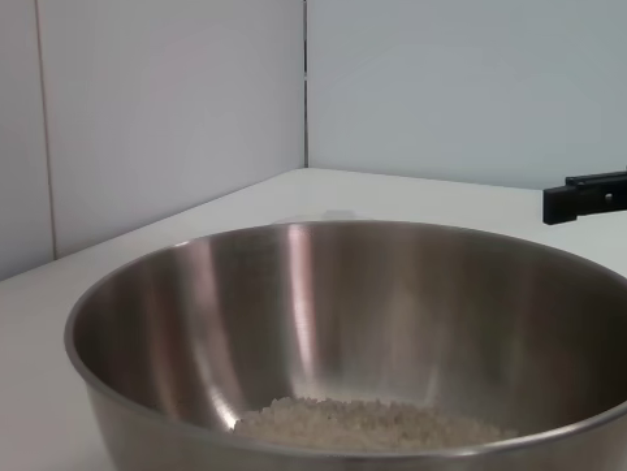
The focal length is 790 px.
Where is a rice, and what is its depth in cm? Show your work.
Location: (368, 424)
Opposite edges: (239, 422), (515, 432)
Apparent size = sqrt((515 - 239)**2 + (432 - 422)**2) = 276 px
Real size ~ 12.9 cm
Distance = focal length * real size / apparent size = 790 * 12.9 / 276 = 36.9 cm
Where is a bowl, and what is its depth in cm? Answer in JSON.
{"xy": [329, 307], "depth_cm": 41.1}
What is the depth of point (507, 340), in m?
0.375
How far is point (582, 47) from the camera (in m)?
0.807
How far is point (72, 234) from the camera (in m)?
0.654
